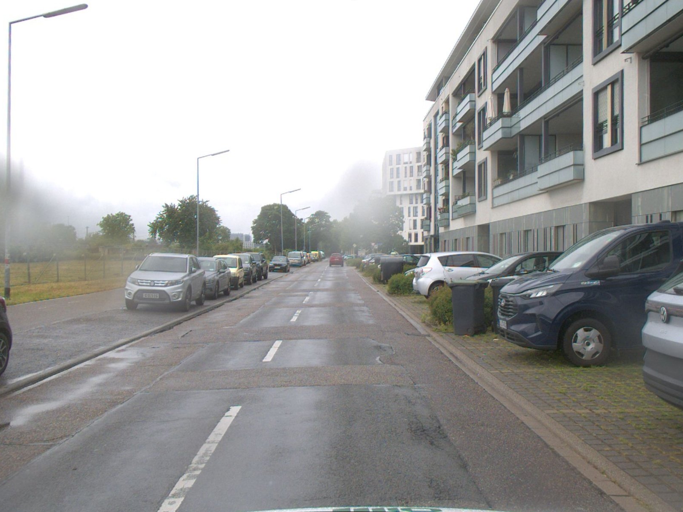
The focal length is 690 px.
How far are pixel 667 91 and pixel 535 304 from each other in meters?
21.9

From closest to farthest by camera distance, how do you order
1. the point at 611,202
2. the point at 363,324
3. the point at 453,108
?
1. the point at 363,324
2. the point at 611,202
3. the point at 453,108

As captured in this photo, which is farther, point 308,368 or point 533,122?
point 533,122

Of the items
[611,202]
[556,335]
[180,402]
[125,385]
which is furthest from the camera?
[611,202]

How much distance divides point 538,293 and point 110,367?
6.54m

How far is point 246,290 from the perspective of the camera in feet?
108

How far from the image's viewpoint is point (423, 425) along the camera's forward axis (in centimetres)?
623

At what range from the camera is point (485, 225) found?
49.1 m

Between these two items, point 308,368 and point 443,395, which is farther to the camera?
point 308,368

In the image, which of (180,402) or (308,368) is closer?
(180,402)

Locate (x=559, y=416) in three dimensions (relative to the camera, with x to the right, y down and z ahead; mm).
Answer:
(2160, 1512, 6806)

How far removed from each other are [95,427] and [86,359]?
4.94 m

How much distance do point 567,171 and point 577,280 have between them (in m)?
19.8

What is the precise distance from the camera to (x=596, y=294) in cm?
958

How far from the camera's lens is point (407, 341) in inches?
503

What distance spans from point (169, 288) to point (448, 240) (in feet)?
148

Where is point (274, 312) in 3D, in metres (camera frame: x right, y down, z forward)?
(-1.92, 1.57, 19.85)

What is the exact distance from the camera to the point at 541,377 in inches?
352

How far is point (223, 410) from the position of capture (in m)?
7.19

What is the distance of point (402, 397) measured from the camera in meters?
7.48

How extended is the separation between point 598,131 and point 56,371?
889 inches

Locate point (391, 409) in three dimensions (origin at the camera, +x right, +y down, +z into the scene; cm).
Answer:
(50, 147, 696)

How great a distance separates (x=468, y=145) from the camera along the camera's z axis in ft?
163
